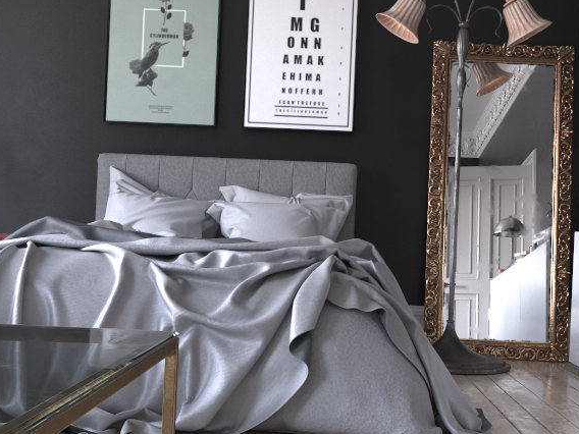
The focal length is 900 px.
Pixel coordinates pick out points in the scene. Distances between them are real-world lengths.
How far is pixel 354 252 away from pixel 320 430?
0.97 meters

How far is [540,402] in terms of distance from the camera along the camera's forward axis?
14.5ft

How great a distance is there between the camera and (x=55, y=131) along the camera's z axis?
649 cm

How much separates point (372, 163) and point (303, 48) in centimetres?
94

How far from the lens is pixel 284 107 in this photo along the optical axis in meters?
6.36

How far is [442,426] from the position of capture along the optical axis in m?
3.52

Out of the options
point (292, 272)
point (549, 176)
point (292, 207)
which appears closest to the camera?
point (292, 272)

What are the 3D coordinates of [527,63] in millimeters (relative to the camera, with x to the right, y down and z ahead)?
(1665, -1073, 6285)

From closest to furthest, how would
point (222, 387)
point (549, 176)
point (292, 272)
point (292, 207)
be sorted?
1. point (222, 387)
2. point (292, 272)
3. point (292, 207)
4. point (549, 176)

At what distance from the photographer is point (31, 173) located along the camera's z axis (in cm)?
648

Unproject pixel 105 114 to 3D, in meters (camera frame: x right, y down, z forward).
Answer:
(-1.29, -0.72, 6.42)

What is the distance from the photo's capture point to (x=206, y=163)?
20.6ft

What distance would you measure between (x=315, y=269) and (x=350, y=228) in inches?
99.0

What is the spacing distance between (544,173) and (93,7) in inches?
133

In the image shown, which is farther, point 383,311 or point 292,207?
point 292,207

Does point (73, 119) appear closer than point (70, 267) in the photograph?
No

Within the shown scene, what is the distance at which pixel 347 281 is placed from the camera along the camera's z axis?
372 centimetres

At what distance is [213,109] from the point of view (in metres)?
6.38

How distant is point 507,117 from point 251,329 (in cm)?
343

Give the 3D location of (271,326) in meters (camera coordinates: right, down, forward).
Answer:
(-0.07, 0.43, 3.50)

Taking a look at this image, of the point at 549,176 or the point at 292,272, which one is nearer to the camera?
the point at 292,272

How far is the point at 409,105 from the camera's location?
637 cm

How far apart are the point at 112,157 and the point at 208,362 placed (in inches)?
122
